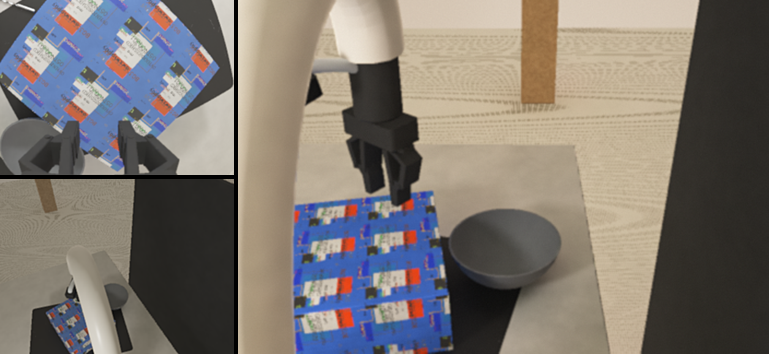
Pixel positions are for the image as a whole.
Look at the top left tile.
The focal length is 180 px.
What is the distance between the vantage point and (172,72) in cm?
22.0

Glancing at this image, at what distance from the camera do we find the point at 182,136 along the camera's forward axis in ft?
1.159

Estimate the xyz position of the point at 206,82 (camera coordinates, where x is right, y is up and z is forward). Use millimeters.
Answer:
(120, 5, 229)

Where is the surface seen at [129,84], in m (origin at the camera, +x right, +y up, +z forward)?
(0.014, 0.003, 0.218)

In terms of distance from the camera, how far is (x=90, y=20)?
0.635ft

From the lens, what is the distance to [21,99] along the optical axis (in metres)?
0.210

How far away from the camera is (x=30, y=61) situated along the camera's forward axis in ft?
0.651

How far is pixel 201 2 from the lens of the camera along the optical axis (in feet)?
0.932

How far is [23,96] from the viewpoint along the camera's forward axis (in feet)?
0.686

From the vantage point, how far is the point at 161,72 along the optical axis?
0.219 metres

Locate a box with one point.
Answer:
(105, 58)
